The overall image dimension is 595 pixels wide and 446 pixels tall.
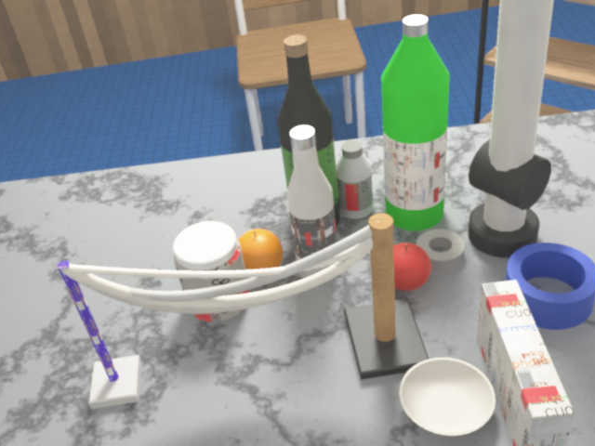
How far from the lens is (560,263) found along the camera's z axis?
902mm

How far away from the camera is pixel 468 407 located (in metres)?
0.78

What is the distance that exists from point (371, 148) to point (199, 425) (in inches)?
23.51

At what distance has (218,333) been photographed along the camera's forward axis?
2.981ft

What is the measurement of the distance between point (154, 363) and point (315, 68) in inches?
64.08

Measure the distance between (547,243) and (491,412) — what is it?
0.26 meters

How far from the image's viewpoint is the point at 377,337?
853 mm

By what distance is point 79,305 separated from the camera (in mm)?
755

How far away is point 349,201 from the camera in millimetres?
1039

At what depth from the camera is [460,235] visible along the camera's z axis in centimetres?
100.6

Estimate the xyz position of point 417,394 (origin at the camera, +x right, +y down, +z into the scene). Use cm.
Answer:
(13.9, 19.9, 79.7)

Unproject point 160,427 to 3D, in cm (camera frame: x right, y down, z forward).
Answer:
(-16.3, 24.4, 80.4)

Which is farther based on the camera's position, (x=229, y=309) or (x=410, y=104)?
(x=410, y=104)

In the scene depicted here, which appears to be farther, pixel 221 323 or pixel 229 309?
pixel 221 323

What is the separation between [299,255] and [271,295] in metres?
0.17

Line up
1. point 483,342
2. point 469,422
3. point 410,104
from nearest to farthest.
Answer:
point 469,422
point 483,342
point 410,104

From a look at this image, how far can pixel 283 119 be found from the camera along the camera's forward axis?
36.66 inches

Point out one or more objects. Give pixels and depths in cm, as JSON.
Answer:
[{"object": "bottle", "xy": [415, 129], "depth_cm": 91.0}, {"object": "box", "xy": [522, 369], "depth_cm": 70.0}, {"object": "bowl", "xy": [447, 396], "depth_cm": 79.5}]
